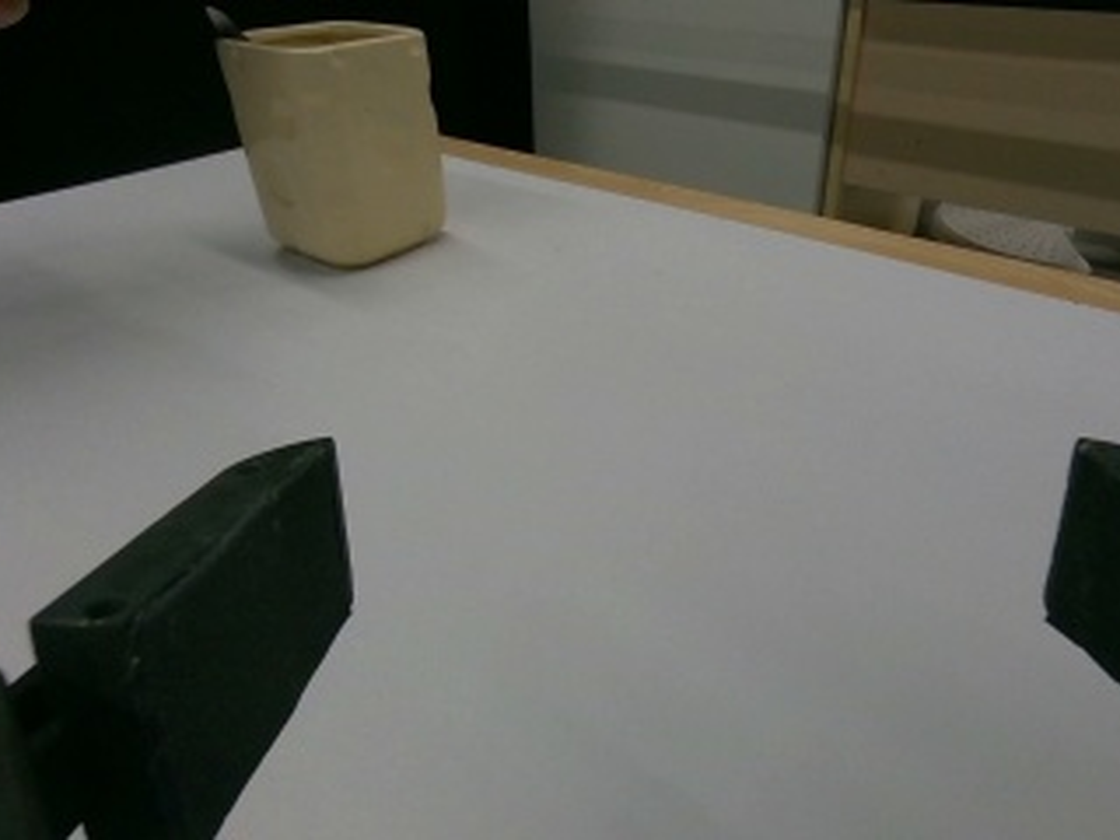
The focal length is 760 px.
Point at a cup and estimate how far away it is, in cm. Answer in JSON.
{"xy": [341, 141], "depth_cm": 36.7}
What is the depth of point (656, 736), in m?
0.18
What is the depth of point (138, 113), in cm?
95.2
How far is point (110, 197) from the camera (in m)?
0.52
